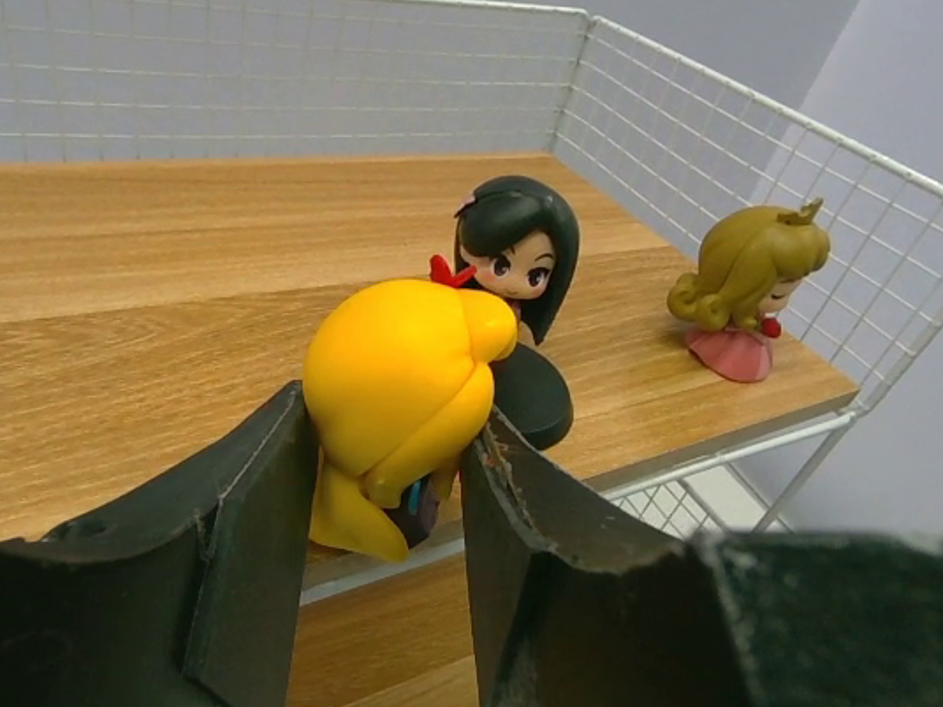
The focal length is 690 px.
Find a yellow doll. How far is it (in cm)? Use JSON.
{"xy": [398, 379], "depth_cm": 11.8}
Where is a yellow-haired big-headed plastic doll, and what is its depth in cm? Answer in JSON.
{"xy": [760, 250], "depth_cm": 20.5}
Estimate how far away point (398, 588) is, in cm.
32.5
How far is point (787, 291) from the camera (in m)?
0.211
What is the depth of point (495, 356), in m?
0.123
